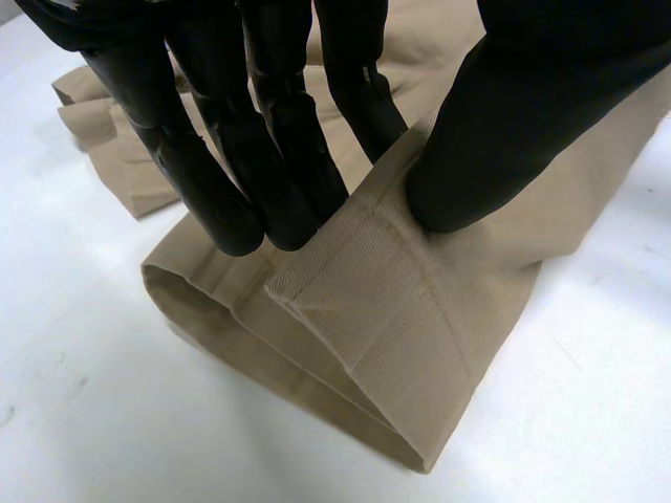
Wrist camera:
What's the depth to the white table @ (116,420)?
Roughly 7.9 in.
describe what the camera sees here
A black robotic hand is holding a folded piece of tan fabric with stitched seams over a white surface.
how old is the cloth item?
can't tell from a photo
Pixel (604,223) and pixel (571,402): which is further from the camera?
Pixel (604,223).
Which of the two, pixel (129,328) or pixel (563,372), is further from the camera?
Pixel (129,328).
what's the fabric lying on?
a white surface
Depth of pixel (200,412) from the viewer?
Roughly 7.7 in.
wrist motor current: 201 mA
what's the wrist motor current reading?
201 mA
